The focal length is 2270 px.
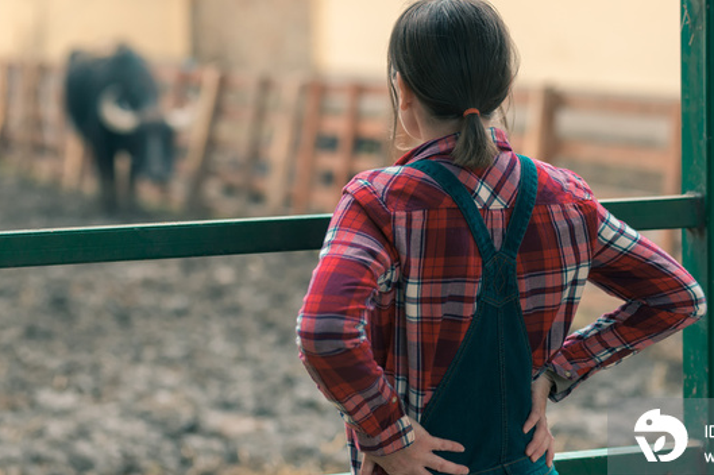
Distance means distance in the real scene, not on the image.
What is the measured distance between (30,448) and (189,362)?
2742 mm

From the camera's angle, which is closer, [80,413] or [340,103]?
[80,413]

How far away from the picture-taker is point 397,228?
2888 mm

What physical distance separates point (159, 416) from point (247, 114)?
42.6 ft

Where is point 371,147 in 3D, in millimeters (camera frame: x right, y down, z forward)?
(142, -857, 21657)

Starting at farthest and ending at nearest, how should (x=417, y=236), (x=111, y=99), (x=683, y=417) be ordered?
1. (x=111, y=99)
2. (x=683, y=417)
3. (x=417, y=236)

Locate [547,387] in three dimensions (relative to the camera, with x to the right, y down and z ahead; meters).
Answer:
(0.27, 0.21, 3.24)

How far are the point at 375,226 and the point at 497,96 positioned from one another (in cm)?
24

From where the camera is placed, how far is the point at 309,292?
110 inches

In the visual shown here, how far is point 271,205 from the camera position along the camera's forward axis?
21.0 metres

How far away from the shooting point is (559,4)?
95.4 feet

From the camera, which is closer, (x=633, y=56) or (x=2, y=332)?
(x=2, y=332)

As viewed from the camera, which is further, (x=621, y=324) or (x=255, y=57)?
(x=255, y=57)

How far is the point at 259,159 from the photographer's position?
74.5 ft

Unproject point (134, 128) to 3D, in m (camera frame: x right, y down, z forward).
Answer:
(-2.41, -1.17, 24.57)

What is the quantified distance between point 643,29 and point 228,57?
56.7 ft

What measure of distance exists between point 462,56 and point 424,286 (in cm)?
30

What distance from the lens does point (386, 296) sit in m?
2.98

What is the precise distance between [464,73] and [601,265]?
1.70ft

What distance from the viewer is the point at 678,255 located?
576 inches

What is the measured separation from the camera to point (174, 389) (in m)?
10.5

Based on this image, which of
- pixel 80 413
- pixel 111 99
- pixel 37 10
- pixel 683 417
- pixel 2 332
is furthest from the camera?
pixel 37 10

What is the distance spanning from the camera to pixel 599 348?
3330 mm
